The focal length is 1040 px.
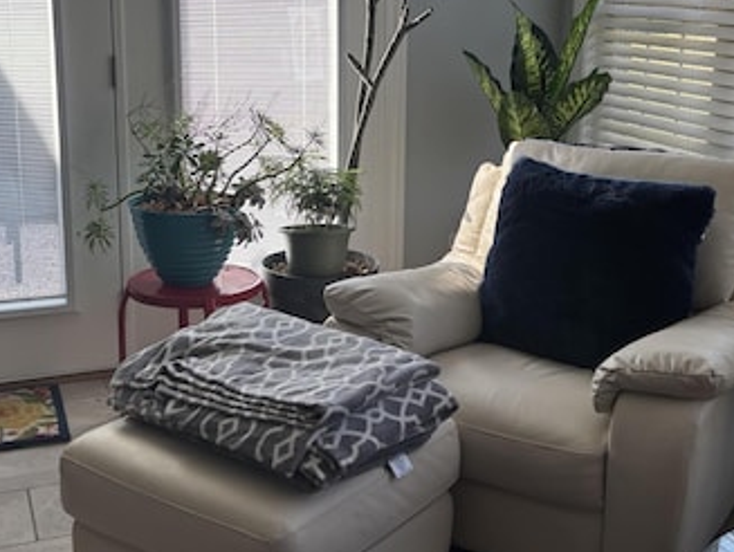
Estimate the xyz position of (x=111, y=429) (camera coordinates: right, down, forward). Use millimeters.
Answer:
(-517, 310, 2212)

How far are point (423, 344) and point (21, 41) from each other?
1602 mm

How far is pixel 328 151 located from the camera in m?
3.61

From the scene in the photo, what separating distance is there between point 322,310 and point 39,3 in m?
1.26

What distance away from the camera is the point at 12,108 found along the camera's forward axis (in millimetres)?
3242

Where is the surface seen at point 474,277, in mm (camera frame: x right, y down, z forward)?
(289, 2, 2768)

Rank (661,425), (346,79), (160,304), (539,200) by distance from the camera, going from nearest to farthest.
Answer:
1. (661,425)
2. (539,200)
3. (160,304)
4. (346,79)

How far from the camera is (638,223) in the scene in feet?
7.89

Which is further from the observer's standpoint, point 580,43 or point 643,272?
point 580,43

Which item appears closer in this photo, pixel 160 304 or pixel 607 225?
pixel 607 225

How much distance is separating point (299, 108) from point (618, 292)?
4.96 feet

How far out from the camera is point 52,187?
3.34 meters

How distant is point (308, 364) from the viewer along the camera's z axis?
87.5 inches

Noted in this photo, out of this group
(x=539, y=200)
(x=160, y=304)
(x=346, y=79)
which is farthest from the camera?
(x=346, y=79)

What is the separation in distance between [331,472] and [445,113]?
2042 mm

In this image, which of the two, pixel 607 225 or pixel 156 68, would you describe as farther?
pixel 156 68

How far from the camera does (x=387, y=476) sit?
2.07m

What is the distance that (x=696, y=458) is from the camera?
2083mm

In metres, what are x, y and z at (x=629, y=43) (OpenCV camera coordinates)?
(0.92, -0.82, 3.55)

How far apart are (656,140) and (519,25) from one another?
24.2 inches

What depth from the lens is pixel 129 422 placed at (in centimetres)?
223

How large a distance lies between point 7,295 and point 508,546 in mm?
1862

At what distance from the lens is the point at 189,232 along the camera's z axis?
300cm
